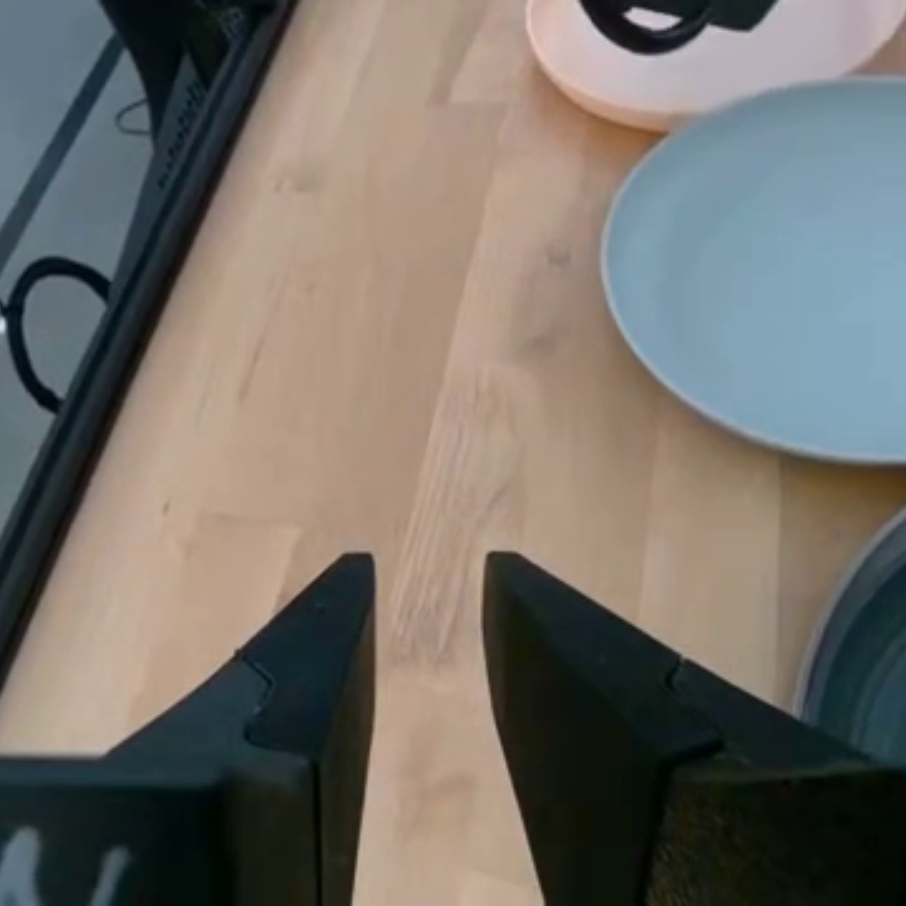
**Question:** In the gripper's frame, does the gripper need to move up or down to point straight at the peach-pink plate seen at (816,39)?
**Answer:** up

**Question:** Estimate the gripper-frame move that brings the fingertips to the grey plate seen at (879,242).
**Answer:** right: 8.5 inches, then up: 1.0 inches, then forward: 10.4 inches

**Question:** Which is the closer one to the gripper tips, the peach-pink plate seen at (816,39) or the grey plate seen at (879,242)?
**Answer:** the grey plate

